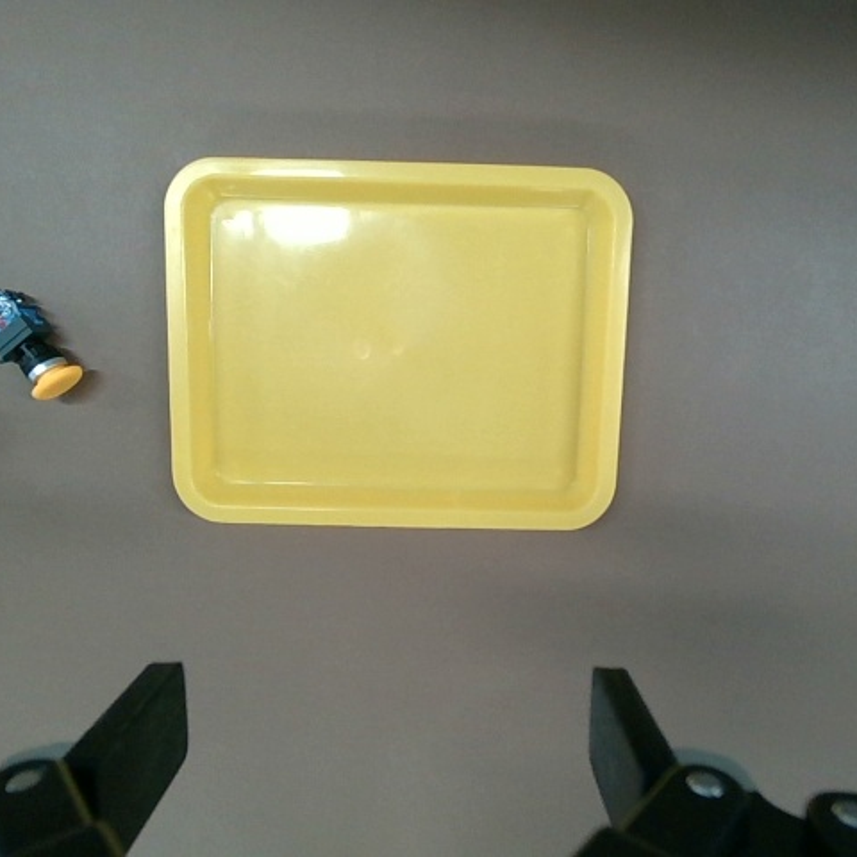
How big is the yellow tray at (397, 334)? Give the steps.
Physical span ≈ 33.2 cm
Opposite edges: (171, 339), (624, 349)
Apparent span = √((624 - 171)² + (349 - 339)²) = 453 px
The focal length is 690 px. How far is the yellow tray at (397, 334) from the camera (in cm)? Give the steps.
Distance from the camera = focal length · physical span / apparent span = 690 · 33.2 / 453 = 50.6 cm
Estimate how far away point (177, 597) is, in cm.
56.0
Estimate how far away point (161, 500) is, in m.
0.548
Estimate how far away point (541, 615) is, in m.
0.564
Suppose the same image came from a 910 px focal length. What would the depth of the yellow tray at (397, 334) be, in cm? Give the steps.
Distance from the camera = focal length · physical span / apparent span = 910 · 33.2 / 453 = 66.7 cm
